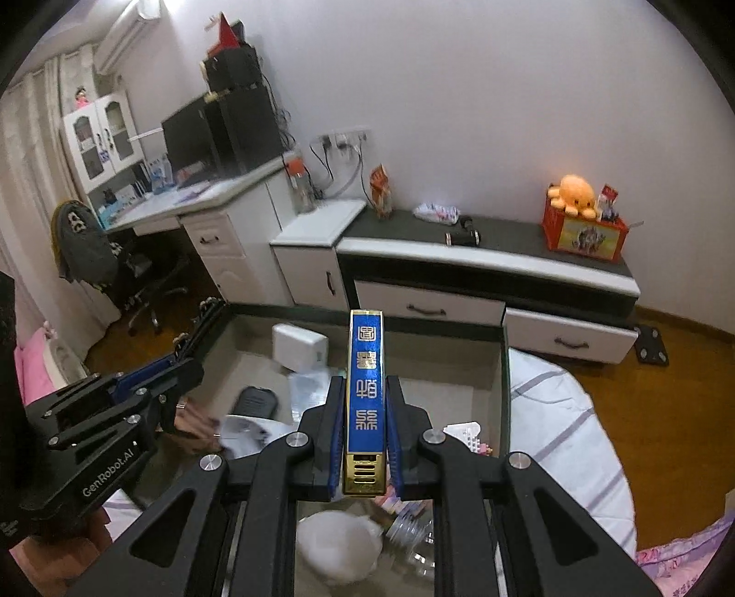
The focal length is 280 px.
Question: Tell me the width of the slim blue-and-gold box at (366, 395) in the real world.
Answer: 0.014 metres

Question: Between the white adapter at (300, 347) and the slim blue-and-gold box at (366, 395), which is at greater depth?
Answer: the white adapter

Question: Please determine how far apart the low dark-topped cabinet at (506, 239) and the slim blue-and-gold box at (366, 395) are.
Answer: 1.037 metres

